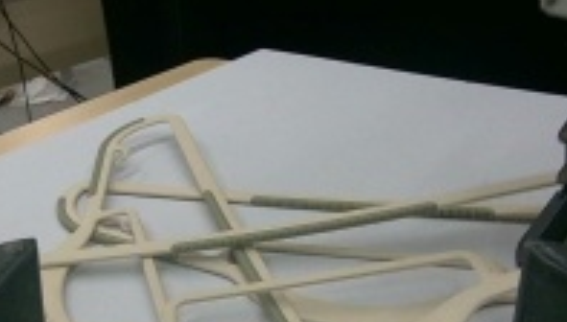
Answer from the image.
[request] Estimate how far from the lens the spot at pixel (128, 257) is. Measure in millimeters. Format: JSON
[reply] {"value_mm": 359}
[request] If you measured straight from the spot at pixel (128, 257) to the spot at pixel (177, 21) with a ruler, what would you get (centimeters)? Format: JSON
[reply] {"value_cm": 113.1}
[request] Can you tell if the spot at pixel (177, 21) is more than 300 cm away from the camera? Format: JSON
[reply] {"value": false}
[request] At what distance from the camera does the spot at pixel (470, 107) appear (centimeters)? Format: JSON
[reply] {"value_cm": 55.7}
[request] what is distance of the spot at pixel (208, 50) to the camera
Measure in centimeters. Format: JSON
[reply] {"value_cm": 144.5}
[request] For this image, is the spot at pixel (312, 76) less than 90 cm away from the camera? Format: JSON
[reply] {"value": true}
